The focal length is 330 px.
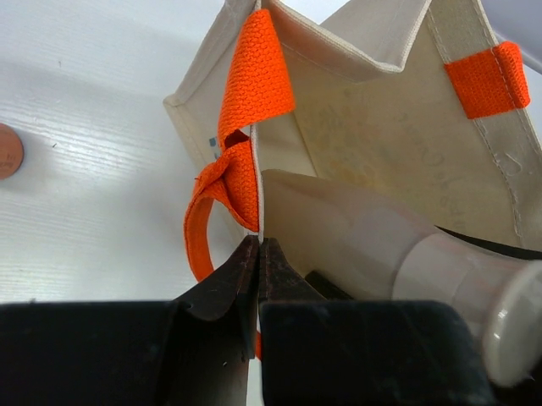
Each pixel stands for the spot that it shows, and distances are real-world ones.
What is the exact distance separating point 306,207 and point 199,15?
0.945 feet

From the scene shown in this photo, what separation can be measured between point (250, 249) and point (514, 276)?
93mm

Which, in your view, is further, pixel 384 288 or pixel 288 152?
pixel 288 152

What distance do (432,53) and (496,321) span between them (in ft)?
0.470

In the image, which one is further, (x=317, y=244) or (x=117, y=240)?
(x=117, y=240)

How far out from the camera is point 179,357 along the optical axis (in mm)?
45

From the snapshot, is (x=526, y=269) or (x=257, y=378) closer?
(x=526, y=269)

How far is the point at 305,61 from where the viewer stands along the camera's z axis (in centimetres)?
14.9

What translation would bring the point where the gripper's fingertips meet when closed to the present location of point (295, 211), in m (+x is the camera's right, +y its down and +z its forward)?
(0.019, -0.014, 0.045)

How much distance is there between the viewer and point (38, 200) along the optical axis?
316mm

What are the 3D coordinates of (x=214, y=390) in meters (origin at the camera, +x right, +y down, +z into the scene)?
(-0.012, 0.036, 0.065)

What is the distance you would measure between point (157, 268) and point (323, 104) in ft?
0.804

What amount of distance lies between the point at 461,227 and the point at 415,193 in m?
0.046

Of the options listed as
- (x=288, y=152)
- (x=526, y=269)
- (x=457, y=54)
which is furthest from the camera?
(x=288, y=152)

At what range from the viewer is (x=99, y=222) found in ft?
1.108

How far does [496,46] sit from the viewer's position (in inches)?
6.25

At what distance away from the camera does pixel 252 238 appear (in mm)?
139

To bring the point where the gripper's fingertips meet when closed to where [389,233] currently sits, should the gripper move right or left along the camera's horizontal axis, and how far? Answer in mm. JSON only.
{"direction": "right", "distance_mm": 58}

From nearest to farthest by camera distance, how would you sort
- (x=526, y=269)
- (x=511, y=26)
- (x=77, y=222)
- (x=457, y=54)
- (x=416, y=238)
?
(x=526, y=269) → (x=416, y=238) → (x=457, y=54) → (x=77, y=222) → (x=511, y=26)

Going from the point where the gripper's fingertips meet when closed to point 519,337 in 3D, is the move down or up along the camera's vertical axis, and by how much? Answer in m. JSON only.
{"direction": "down", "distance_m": 0.029}

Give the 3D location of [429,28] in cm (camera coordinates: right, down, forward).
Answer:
(8.2, -9.4, 17.1)

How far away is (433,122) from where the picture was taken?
0.709 feet

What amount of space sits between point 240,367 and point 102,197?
12.04 inches

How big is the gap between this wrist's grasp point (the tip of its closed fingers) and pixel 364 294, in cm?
5.4

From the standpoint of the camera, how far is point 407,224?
0.486ft

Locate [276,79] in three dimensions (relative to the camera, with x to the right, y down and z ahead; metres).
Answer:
(0.001, -0.046, 0.120)

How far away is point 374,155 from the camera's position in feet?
0.968
